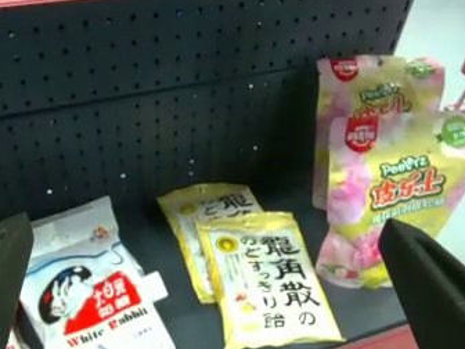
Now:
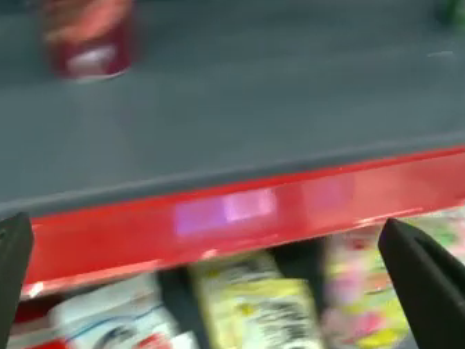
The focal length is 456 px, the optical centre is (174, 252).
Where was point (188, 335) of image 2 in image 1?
[156, 276]
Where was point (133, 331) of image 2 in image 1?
[89, 272]
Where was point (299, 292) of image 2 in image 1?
[287, 226]
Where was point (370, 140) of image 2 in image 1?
out of view
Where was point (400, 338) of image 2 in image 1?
hidden
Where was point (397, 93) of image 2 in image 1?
out of view
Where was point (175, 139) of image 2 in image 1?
out of view
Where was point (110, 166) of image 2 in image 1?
out of view
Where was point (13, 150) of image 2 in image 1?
out of view
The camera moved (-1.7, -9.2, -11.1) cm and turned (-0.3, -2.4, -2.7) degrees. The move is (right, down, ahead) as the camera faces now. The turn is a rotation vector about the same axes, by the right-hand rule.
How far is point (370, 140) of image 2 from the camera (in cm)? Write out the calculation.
Match in image 1: out of view, so can't triangulate
Estimated depth ~ 27.5 cm
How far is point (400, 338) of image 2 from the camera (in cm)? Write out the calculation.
Match in image 1: hidden, so can't triangulate
Estimated depth ~ 64.8 cm
